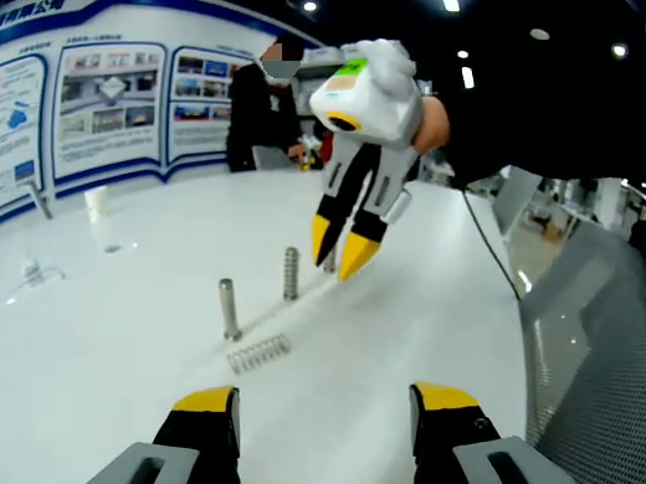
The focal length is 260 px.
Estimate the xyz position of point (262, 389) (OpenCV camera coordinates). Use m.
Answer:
(-0.044, 0.106, 0.166)

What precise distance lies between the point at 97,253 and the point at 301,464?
1.504 feet

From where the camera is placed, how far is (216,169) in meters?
2.387

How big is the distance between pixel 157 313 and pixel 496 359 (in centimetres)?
34.7

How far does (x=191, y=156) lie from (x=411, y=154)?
239.0 cm

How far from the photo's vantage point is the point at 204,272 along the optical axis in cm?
31.7

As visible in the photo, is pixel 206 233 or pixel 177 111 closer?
pixel 206 233

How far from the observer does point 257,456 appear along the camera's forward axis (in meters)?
0.115

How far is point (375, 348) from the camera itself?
0.709 ft

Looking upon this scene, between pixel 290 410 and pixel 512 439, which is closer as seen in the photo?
pixel 512 439

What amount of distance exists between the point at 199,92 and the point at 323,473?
258.3 centimetres

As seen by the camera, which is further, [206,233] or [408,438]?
[206,233]

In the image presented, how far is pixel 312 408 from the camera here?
0.505ft

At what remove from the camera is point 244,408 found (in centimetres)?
14.7

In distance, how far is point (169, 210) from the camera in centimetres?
58.6

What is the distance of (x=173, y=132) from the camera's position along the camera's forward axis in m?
1.848

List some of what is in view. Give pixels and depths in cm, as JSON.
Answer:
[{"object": "loose spring", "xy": [260, 353], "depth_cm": 19.5}, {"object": "person", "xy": [265, 109], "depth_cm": 129.8}, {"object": "bare metal pin", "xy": [229, 309], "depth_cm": 19.8}]

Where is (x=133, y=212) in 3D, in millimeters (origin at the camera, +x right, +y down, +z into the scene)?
(-500, -89, 567)
